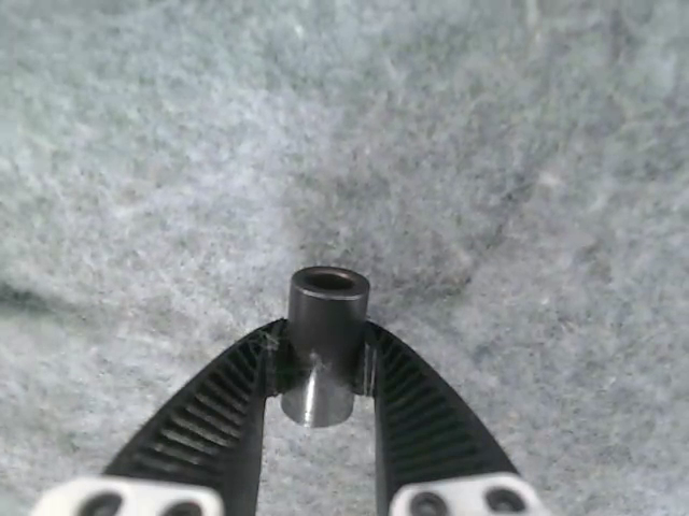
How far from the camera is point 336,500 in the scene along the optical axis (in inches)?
6.48

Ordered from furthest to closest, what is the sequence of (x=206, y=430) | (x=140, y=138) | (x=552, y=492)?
(x=552, y=492)
(x=140, y=138)
(x=206, y=430)

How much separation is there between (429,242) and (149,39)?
3.18 inches

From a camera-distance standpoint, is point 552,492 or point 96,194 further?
point 552,492

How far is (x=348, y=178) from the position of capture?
120mm

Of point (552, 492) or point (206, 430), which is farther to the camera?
point (552, 492)

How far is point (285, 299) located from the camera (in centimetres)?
13.4

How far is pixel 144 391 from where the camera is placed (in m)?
0.148

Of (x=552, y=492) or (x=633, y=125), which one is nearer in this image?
(x=633, y=125)

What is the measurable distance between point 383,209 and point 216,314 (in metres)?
0.056

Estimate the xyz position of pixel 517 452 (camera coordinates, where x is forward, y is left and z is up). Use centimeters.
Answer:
(15.5, -5.2, -6.2)

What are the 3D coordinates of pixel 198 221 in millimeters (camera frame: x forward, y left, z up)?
(126, 40, 10)

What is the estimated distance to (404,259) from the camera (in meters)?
0.129

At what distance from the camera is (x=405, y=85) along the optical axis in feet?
0.363

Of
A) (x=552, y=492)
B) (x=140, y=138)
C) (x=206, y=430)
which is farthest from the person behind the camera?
(x=552, y=492)

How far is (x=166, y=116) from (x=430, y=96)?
0.062m

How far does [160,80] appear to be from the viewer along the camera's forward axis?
111 mm

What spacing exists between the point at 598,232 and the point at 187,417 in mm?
105

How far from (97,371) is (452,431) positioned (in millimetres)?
110

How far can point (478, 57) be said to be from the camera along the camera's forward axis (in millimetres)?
108

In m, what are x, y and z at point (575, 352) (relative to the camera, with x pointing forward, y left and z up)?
(0.139, -0.063, -0.027)

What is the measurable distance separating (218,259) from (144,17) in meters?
0.059

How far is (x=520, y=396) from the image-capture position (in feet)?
0.478
